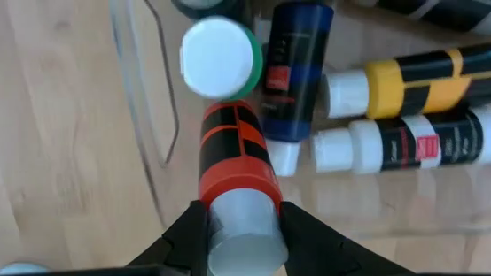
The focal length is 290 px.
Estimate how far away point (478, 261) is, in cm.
20.6
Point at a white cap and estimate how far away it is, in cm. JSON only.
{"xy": [217, 53], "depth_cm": 11.9}
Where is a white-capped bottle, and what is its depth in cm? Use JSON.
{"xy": [430, 141], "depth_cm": 15.8}
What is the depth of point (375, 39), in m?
0.18
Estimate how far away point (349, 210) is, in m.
0.21
